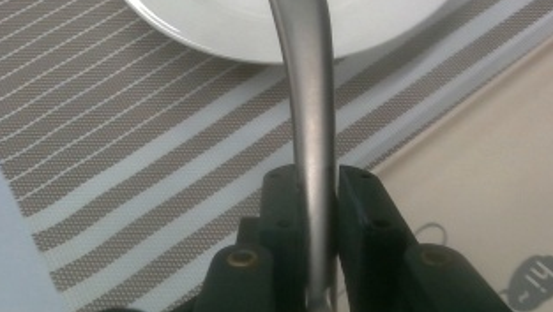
<question>How far into the scene is the metal utensil handle at (308,78), counting from the camera (inches)?</question>
<answer>3.7</answer>
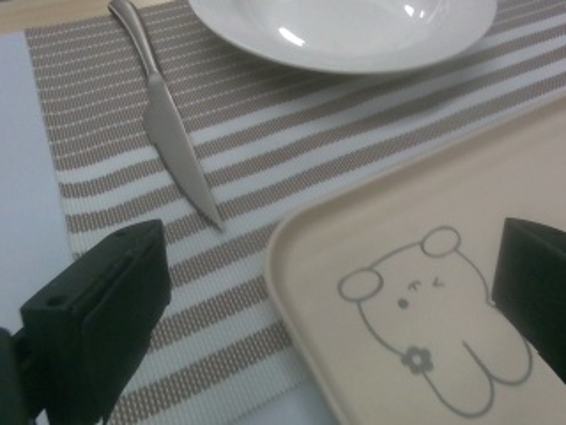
<question>How far into the scene is the tray at (483,186), counting from the camera (inches)?</question>
<answer>8.0</answer>
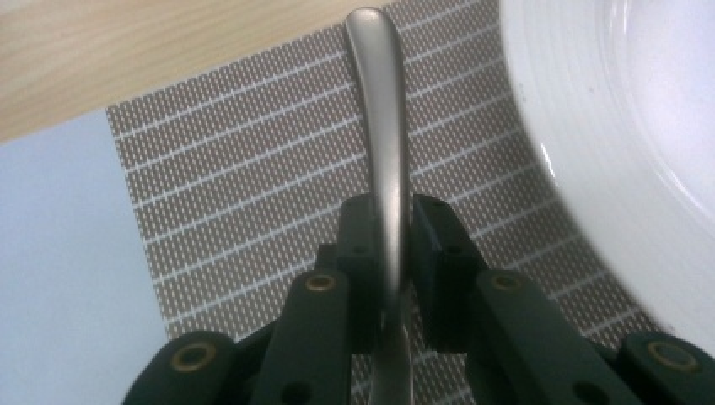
<question>How far into the scene is the metal utensil handle at (381,108), counting from the camera (inches)?</question>
<answer>4.2</answer>
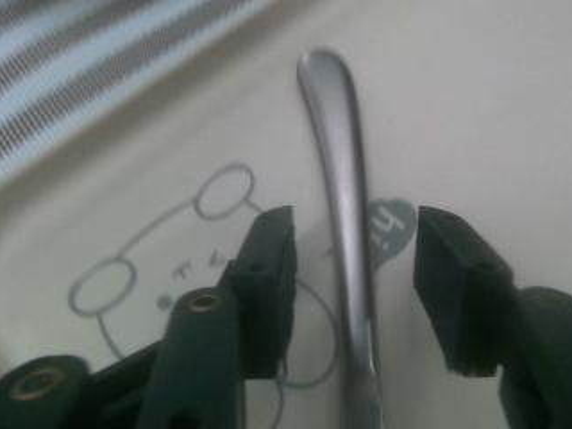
<question>How far into the scene is the metal utensil handle at (344,179), counting from the camera (inches)?</question>
<answer>5.1</answer>
